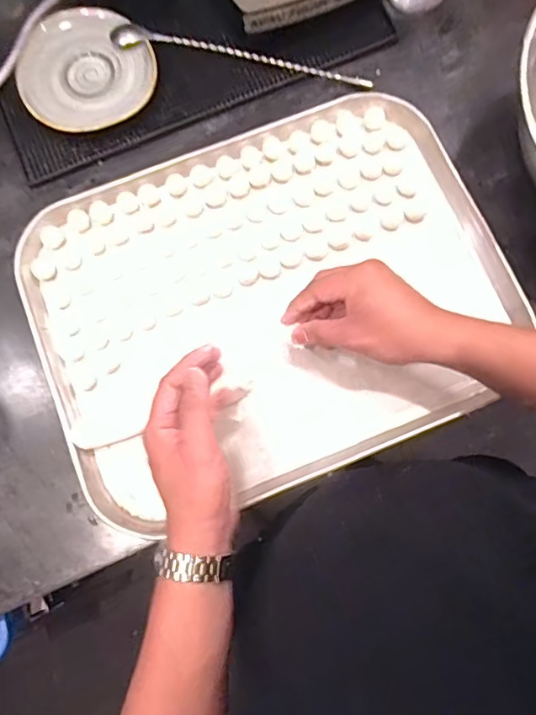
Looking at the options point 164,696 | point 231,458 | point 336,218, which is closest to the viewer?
point 164,696

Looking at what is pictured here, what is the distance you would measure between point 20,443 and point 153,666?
265 mm

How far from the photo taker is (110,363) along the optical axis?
0.525m

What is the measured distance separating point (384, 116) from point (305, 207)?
0.440ft

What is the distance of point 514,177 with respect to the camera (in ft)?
1.809

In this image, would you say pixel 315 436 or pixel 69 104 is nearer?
pixel 315 436

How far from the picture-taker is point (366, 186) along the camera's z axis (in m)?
0.556

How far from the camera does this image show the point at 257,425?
506mm

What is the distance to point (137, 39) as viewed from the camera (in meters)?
0.572

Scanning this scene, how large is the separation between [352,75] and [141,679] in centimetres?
62.0

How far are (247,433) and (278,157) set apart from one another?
0.979 feet

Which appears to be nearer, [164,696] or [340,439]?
[164,696]

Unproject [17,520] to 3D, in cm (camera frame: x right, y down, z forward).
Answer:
(-24.2, 15.7, 49.1)

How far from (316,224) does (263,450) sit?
0.809 ft

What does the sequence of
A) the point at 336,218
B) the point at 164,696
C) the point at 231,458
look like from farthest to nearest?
1. the point at 336,218
2. the point at 231,458
3. the point at 164,696

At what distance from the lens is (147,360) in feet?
1.741

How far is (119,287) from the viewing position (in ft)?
1.816

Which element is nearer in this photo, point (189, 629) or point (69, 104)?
point (189, 629)

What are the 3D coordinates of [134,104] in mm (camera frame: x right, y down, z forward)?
(-148, -280, 572)

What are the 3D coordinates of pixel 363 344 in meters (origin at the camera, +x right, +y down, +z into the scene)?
(0.081, -0.011, 0.428)

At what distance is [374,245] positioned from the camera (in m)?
0.546

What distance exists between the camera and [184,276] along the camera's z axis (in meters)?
0.556

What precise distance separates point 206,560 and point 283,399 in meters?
0.187
